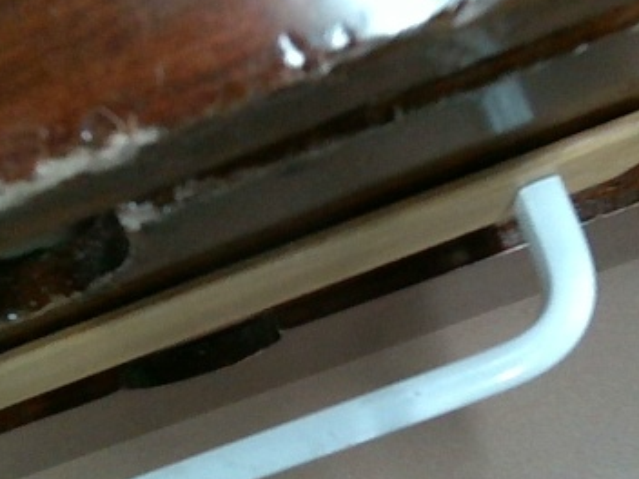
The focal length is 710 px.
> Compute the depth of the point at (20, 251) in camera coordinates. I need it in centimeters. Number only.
8.7
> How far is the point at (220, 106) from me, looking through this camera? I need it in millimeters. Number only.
73
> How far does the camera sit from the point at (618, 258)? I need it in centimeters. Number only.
24.8
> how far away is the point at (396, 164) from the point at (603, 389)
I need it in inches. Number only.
7.7
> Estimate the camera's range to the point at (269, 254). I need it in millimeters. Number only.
118
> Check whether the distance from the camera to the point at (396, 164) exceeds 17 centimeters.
no
